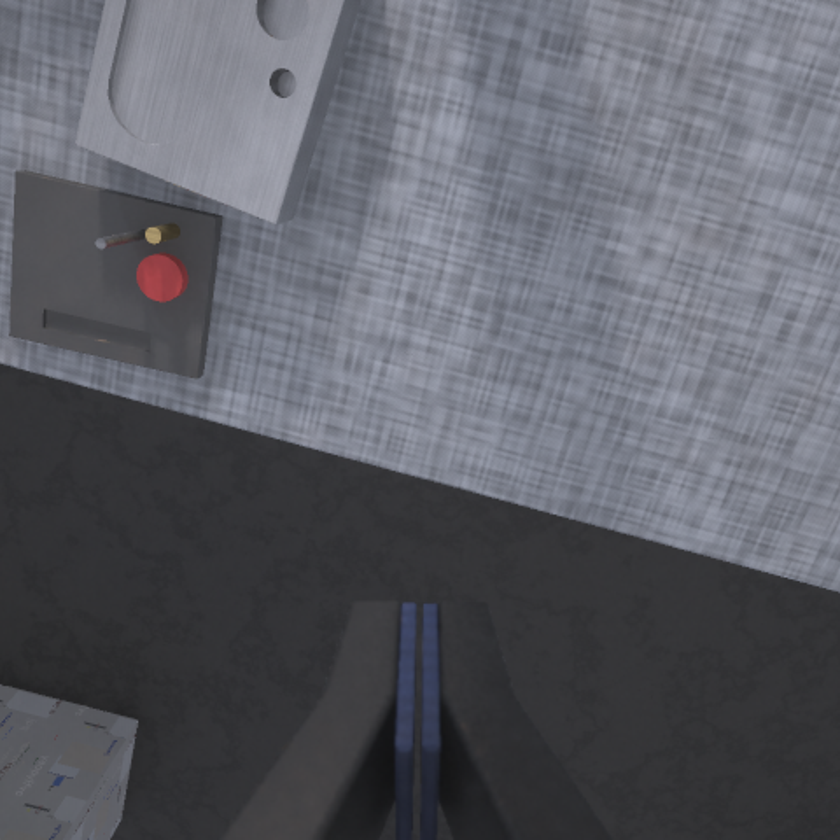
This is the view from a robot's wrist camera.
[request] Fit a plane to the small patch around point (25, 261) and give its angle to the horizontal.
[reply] approximately 0°
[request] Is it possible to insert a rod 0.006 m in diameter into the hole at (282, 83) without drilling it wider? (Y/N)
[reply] Y
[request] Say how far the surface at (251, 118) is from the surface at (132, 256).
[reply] approximately 0.102 m
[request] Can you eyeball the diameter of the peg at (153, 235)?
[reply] approximately 0.008 m
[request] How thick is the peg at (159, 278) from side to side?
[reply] approximately 0.024 m
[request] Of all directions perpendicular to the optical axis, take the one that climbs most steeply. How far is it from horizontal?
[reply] approximately 19°
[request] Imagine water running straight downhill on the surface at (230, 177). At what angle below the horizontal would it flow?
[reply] approximately 0°
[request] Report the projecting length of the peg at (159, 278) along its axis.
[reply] approximately 0.008 m
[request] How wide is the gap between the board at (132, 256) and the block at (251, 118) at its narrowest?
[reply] approximately 0.012 m
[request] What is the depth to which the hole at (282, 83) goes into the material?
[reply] approximately 0.014 m
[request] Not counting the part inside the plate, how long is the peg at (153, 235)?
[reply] approximately 0.024 m
